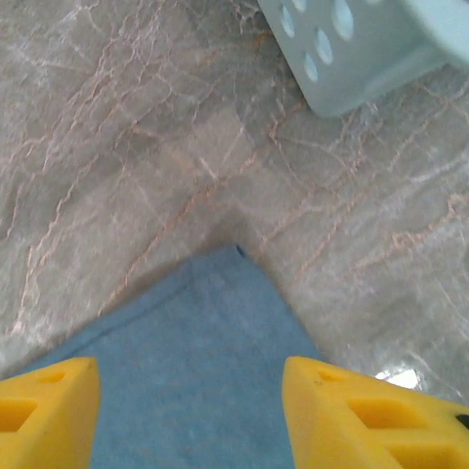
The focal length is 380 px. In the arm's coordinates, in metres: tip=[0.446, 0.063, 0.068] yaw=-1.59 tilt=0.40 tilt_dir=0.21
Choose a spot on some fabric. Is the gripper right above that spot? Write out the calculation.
Fabric: pixel (192, 354)
Where the gripper would land: (203, 317)
Offset right in the picture ≈ -0.004 m
Offset up in the picture ≈ -0.014 m
Picture right, in the arm's axes = (cos(yaw), sin(yaw)) = (cos(-1.59), sin(-1.59)) = (-0.019, -1.000)
Picture up, in the arm's axes = (-sin(yaw), cos(yaw)) = (1.000, -0.019)
Move = offset right × picture right + offset up × picture up = -0.004 × (-0.019, -1.000) + (-0.014) × (1.000, -0.019) = (-0.014, 0.004) m
Target = tip + move = (0.446, 0.063) + (-0.014, 0.004) = (0.432, 0.067) m
Length of the move = √((-0.014)² + 0.004²) = 0.015 m
Lined up (within 0.02 m)? 0.015 < 0.02, so yes
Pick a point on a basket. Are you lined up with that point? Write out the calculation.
Basket: pixel (352, 51)
Where the gripper would land: (203, 317)
Offset right in the picture ≈ 0.036 m
Offset up in the picture ≈ 0.075 m
Picture right, in the arm's axes = (cos(yaw), sin(yaw)) = (cos(-1.59), sin(-1.59)) = (-0.019, -1.000)
Picture up, in the arm's axes = (-sin(yaw), cos(yaw)) = (1.000, -0.019)
Move = offset right × picture right + offset up × picture up = 0.036 × (-0.019, -1.000) + 0.075 × (1.000, -0.019) = (0.074, -0.037) m
Target = tip + move = (0.446, 0.063) + (0.074, -0.037) = (0.520, 0.026) m
Length of the move = √(0.074² + (-0.037)²) = 0.083 m
Lined up (within 0.02 m)? 0.083 ≥ 0.02, so no
